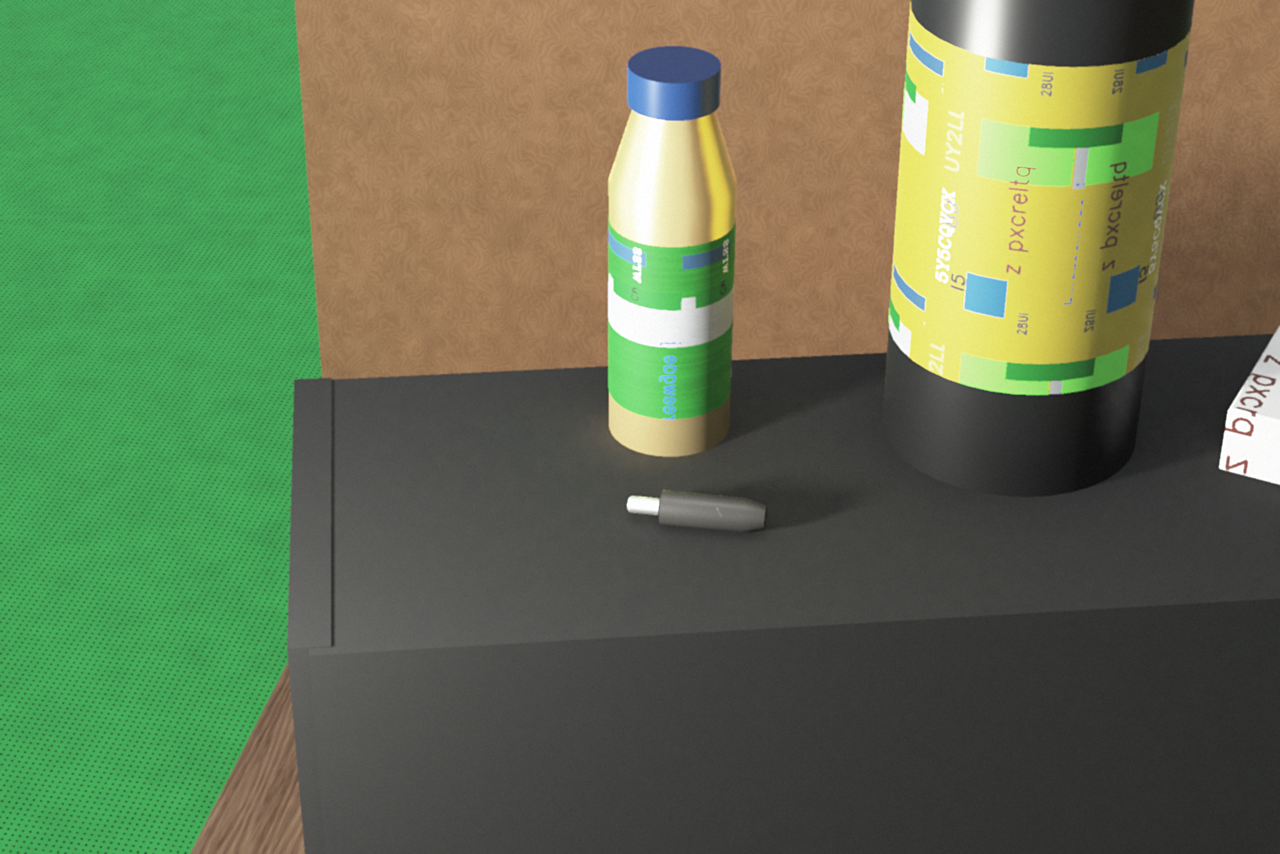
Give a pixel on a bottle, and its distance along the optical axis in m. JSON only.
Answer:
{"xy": [671, 258], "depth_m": 0.798}

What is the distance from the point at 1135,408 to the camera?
82.6 cm

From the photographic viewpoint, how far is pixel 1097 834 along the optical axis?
0.815 m

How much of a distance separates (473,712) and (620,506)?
9.3 centimetres

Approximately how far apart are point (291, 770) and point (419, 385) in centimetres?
78.1

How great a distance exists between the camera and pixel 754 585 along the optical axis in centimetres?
77.4

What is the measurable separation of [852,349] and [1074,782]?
34.54 inches

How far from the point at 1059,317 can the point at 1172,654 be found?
4.45 inches

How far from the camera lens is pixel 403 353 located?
173.1 cm

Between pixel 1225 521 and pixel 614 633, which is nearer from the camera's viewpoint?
pixel 614 633

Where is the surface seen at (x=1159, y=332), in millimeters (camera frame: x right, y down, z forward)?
(342, -62, 1613)

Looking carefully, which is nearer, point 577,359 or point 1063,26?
point 1063,26

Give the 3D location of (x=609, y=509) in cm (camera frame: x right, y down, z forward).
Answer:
(-1.0, 2.7, 81.0)

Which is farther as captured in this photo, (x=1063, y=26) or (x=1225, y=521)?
(x=1225, y=521)

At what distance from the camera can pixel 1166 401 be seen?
2.858 feet

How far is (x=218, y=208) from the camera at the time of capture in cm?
396.9

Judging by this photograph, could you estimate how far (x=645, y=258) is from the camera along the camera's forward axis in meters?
0.800

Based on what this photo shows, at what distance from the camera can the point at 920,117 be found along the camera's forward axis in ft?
2.542
